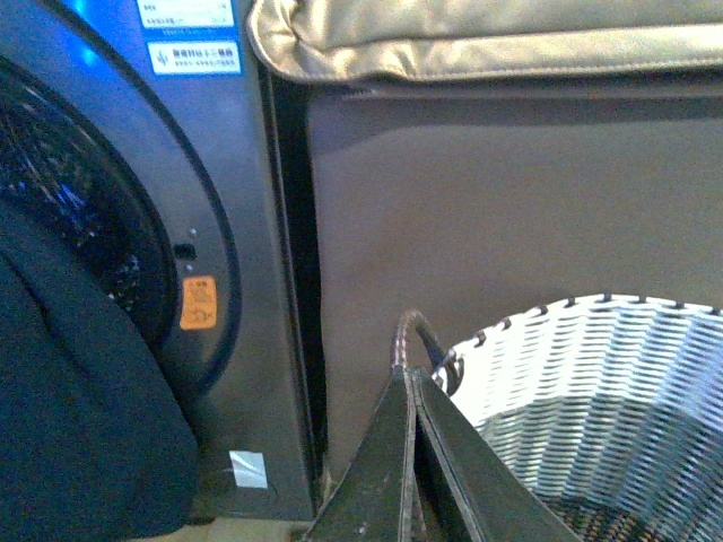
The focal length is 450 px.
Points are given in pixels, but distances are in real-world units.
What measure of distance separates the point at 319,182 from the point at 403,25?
0.137 meters

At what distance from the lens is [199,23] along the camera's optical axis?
0.301m

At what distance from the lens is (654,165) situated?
1.164 feet

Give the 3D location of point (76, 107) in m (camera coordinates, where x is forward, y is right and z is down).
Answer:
(0.344, -0.220, -0.130)

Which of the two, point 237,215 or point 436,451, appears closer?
point 436,451

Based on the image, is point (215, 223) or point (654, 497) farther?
point (654, 497)

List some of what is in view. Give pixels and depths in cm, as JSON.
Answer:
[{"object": "woven basket", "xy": [588, 385], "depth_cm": 47.5}, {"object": "beige cushion", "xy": [486, 38], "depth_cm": 29.9}]

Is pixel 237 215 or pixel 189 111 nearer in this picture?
pixel 189 111

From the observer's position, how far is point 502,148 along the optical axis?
13.95 inches

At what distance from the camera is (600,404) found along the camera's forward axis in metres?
0.482

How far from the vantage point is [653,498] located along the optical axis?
0.504 m

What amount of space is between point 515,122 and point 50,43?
13.55 inches

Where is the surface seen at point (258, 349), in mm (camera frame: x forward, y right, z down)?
(460, -106, 75)

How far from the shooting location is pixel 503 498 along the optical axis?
6.3 cm

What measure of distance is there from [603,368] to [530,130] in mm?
268

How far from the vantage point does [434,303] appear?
1.436 feet

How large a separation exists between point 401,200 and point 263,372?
235mm

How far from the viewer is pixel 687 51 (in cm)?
28.9
